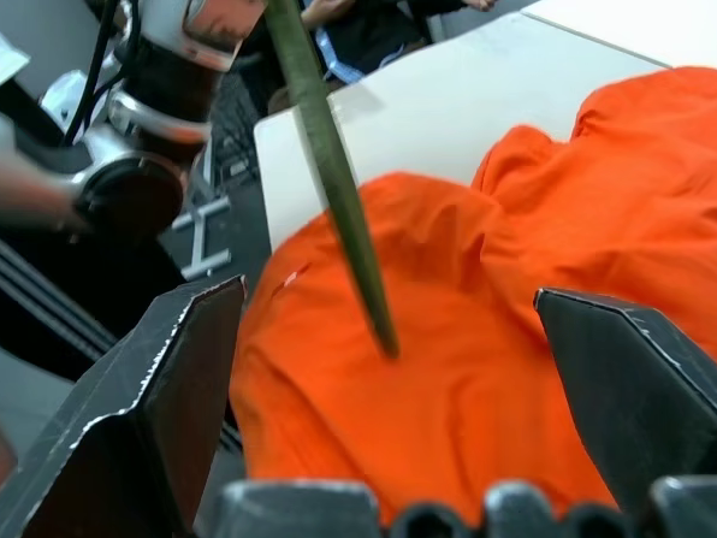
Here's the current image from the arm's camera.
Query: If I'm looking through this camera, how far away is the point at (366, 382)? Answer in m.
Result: 0.268 meters.
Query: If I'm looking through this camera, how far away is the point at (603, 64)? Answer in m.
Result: 0.465 meters.
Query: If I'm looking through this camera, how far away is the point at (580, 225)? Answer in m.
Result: 0.276 meters.
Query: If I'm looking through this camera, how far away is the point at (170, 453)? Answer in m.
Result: 0.063 meters.
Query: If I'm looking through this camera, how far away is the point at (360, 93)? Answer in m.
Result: 0.614 meters.
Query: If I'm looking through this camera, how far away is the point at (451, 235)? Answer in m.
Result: 0.312 meters.
